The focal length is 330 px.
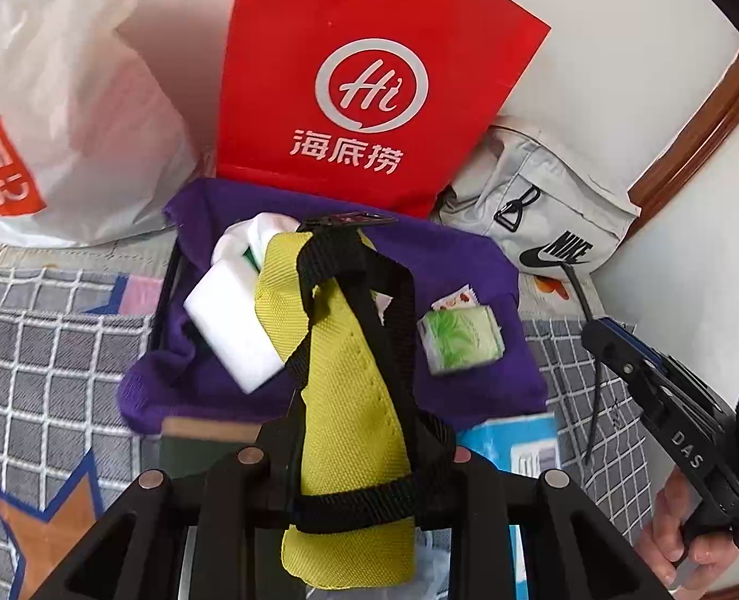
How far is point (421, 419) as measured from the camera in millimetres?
88

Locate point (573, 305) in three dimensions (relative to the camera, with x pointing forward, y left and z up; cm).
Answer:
(45.6, -32.3, -0.7)

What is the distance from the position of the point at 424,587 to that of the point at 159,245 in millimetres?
371

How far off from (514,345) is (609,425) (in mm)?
236

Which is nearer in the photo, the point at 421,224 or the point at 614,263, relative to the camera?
the point at 421,224

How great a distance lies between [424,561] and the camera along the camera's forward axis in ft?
0.663

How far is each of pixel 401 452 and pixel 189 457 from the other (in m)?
0.128

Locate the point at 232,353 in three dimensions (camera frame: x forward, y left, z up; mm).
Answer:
(201, 88, -34)

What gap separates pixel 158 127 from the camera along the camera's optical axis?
0.192 meters

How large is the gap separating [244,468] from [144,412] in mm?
138

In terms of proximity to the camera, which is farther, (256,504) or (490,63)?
(490,63)

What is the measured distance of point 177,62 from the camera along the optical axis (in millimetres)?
232

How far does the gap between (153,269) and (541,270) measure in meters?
0.460

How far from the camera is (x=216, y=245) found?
0.824ft

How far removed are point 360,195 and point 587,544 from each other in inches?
12.34

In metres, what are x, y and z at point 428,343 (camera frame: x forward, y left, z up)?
(0.290, -0.053, -0.038)

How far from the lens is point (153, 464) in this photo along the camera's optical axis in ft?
0.556

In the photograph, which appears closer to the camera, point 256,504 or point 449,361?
point 256,504

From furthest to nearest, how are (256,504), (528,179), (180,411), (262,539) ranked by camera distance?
(528,179) > (180,411) > (262,539) > (256,504)

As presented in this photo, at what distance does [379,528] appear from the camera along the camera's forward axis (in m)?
0.070

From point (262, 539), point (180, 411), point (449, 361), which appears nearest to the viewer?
point (262, 539)

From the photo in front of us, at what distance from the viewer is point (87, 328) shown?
0.192 metres

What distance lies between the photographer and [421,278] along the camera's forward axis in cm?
33.8
